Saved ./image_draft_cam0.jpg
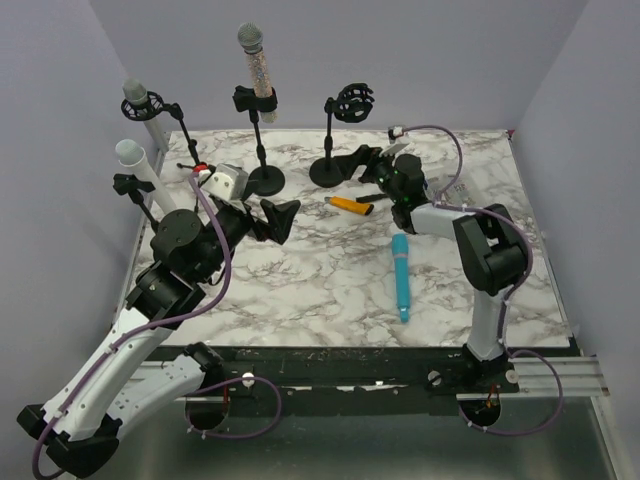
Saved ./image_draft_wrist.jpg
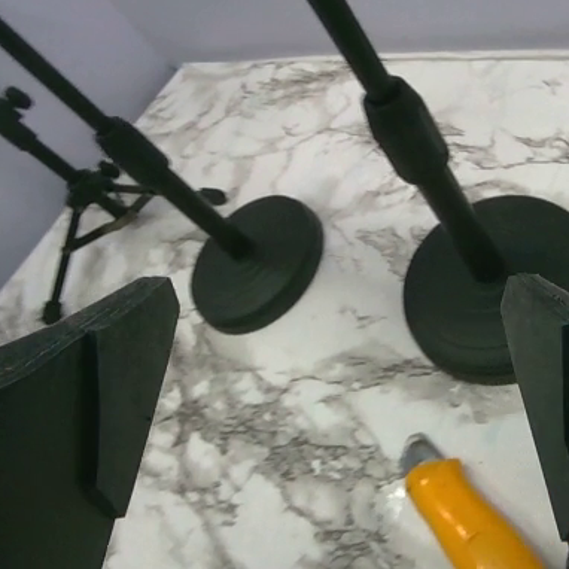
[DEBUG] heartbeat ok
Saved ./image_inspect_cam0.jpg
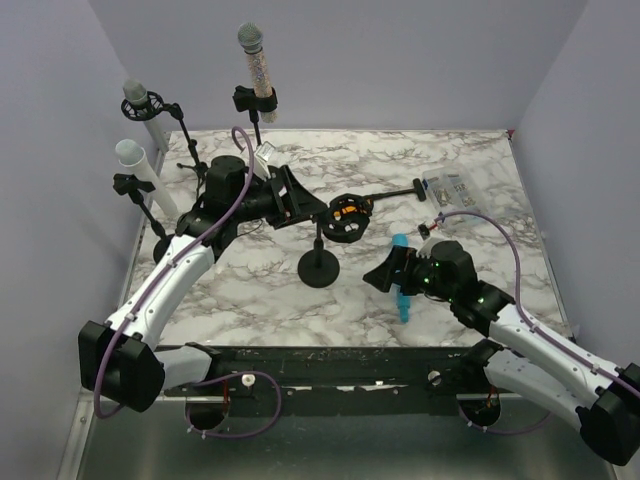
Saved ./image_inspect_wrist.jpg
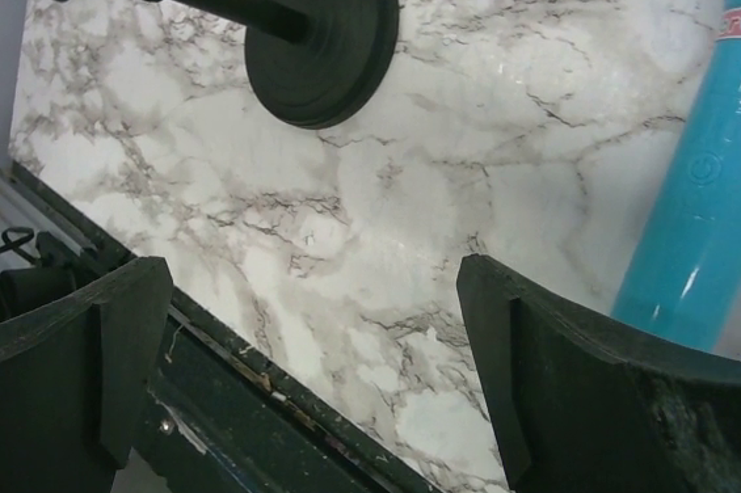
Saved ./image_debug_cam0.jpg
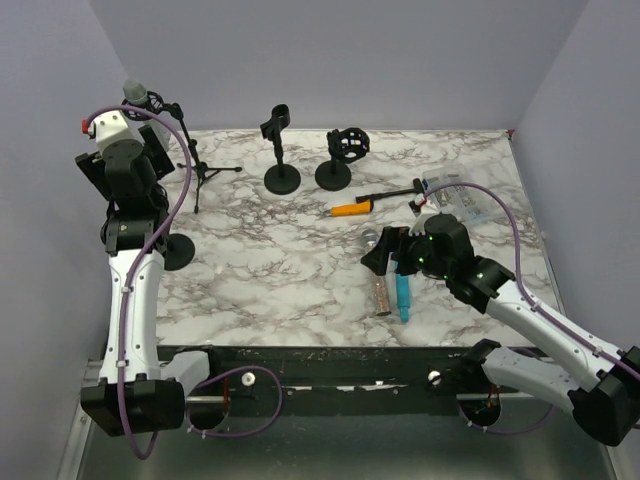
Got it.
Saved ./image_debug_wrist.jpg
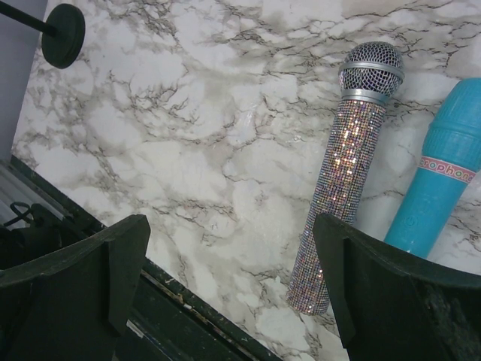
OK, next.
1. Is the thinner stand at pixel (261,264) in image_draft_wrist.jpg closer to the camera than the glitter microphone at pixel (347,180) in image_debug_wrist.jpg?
nope
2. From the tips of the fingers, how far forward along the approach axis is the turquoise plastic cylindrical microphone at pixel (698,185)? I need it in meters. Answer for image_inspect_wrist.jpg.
approx. 0.026 metres
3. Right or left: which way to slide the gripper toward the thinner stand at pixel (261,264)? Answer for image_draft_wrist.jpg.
left
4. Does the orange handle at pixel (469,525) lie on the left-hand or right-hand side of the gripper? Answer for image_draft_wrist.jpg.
right
